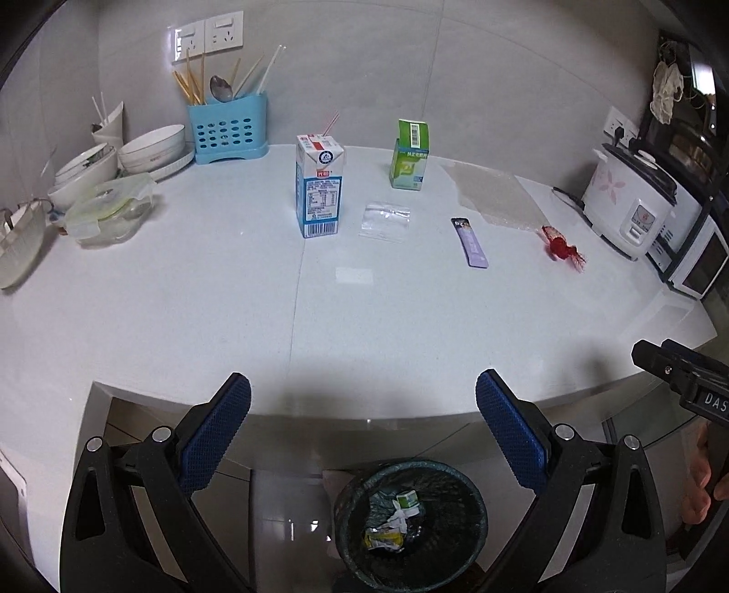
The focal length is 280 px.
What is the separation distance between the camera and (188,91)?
357mm

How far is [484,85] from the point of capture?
1.377 ft

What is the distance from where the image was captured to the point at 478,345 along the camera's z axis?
245mm

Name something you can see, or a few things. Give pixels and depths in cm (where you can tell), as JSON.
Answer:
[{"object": "white counter", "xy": [228, 297], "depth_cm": 25.1}, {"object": "green box", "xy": [408, 155], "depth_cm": 38.0}, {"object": "blue milk carton", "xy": [318, 189], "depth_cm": 27.6}, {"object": "stacked bowls", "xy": [150, 148], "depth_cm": 33.6}, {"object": "blue cutlery holder", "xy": [228, 129], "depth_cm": 41.7}, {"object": "clear plastic bag", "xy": [384, 220]}]

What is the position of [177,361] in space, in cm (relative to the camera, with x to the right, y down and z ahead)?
(-15.9, 5.3, 20.0)

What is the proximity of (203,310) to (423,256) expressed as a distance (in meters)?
0.24

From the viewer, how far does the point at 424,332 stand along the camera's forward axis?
9.82 inches

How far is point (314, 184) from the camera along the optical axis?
10.62 inches

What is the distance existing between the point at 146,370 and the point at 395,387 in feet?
0.71

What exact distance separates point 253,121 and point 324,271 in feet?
1.22

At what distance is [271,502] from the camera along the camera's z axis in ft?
2.37

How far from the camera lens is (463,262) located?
1.054 ft

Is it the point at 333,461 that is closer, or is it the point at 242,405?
the point at 242,405

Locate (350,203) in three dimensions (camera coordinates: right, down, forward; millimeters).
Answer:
(-16, -135, 380)

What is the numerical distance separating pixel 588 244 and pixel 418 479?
604 mm

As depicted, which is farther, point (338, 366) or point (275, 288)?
point (275, 288)

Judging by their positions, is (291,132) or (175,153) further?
(291,132)

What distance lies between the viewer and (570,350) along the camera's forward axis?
9.85 inches
